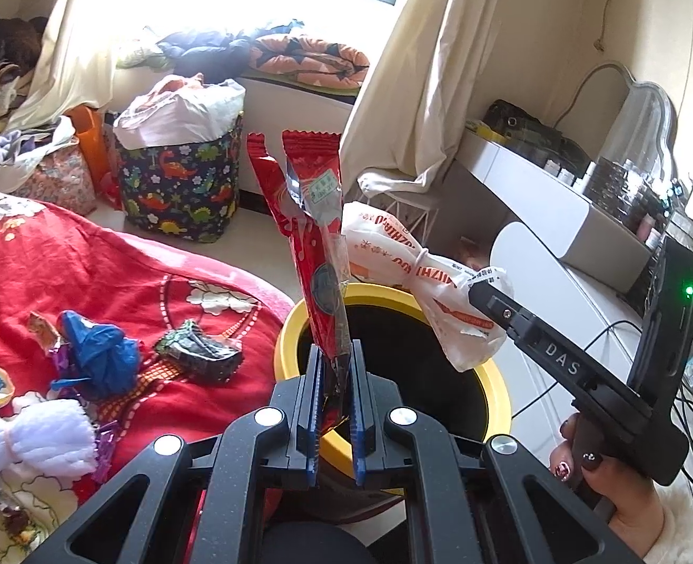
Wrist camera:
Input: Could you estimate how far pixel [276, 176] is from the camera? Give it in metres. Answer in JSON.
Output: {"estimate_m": 0.1}
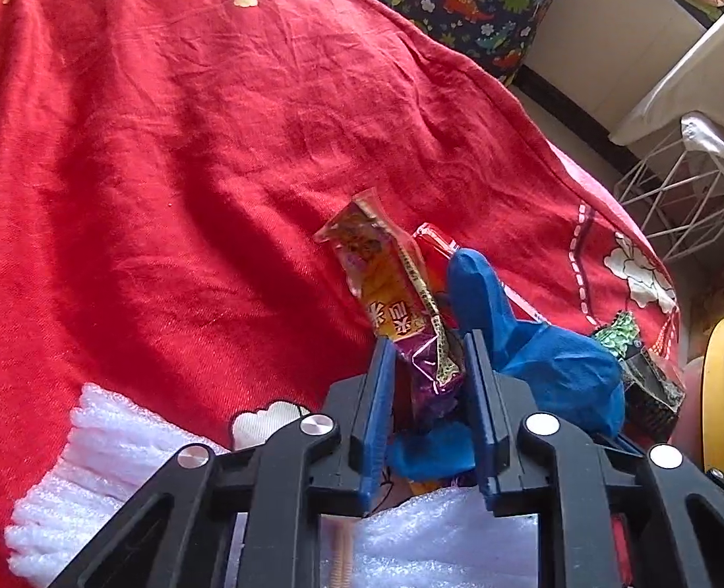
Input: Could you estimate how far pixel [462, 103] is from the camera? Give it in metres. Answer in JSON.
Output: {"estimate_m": 0.2}
